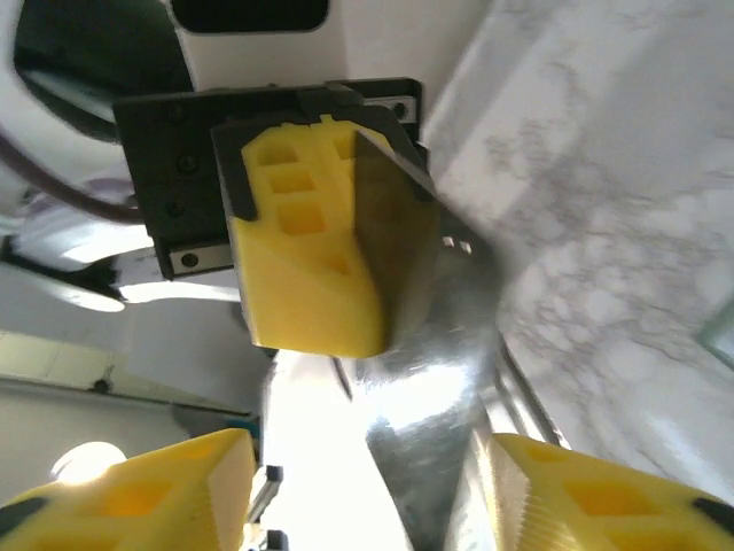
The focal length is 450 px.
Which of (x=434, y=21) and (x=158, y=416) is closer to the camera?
(x=434, y=21)

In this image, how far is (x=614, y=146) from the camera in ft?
1.121

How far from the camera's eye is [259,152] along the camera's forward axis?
4.38 inches

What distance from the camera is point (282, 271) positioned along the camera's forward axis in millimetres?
93

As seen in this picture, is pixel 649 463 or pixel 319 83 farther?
pixel 649 463

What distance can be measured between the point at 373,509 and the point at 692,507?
0.487 meters

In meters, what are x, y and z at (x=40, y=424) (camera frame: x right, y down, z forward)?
(-1.791, 0.795, 2.454)

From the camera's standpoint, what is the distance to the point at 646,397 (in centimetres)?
27.1

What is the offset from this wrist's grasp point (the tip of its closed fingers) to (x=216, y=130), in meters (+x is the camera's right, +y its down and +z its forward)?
(-0.039, -0.074, 0.022)

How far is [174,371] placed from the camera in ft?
6.619

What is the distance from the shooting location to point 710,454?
235mm

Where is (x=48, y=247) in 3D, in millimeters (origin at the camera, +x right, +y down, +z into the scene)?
(-250, -25, 351)

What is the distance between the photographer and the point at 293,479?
28.24 inches

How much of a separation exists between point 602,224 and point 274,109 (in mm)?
284

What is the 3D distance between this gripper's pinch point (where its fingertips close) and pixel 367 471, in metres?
0.471

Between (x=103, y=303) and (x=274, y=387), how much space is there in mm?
558

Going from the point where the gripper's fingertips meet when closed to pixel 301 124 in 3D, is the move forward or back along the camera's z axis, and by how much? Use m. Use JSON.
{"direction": "forward", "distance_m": 0.031}

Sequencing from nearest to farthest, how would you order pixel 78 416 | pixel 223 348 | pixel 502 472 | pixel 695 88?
1. pixel 502 472
2. pixel 695 88
3. pixel 223 348
4. pixel 78 416

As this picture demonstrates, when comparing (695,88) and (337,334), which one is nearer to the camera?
(337,334)

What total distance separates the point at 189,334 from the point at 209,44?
195.9 centimetres

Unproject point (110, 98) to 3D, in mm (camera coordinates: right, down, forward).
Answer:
(-103, -73, 180)

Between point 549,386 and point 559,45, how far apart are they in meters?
0.322

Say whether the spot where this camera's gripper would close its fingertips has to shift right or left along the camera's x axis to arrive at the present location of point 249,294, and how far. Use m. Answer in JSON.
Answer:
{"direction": "left", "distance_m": 0.026}

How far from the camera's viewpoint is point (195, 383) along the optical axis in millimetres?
2087

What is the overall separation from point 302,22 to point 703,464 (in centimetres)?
28.2

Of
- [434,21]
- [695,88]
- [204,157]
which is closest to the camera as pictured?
[204,157]

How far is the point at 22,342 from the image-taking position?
2747mm
